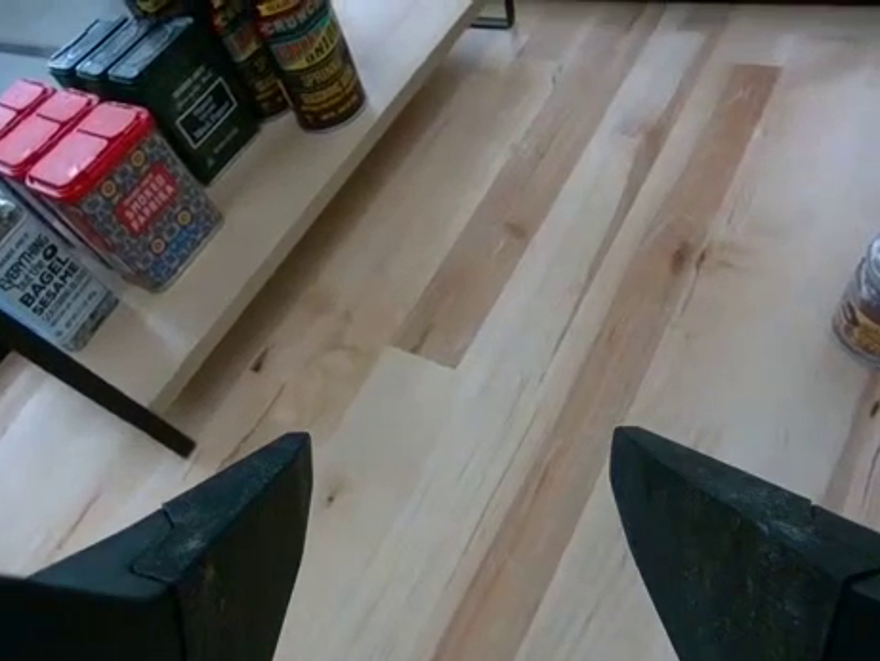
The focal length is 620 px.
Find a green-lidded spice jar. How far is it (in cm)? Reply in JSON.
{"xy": [323, 60], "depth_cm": 36.6}
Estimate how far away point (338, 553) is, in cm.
29.2
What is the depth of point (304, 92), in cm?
37.9
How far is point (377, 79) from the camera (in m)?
0.42
